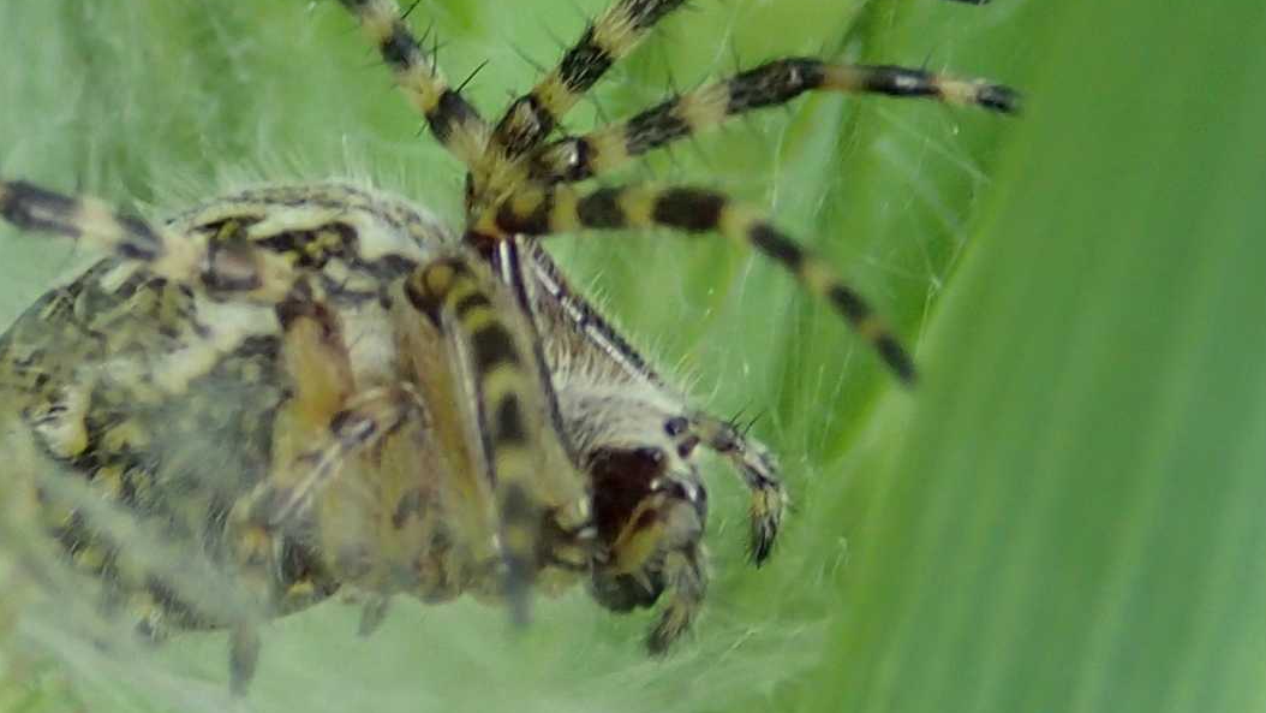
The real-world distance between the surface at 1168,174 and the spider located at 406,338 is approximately thirty-four millimetres.
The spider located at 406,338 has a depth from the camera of sixty-seven millimetres.
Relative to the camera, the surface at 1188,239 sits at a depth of thirty-three millimetres.
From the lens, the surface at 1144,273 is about thirty-four millimetres away.
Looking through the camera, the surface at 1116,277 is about thirty-four millimetres away.
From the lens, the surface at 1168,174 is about thirty-three millimetres away.
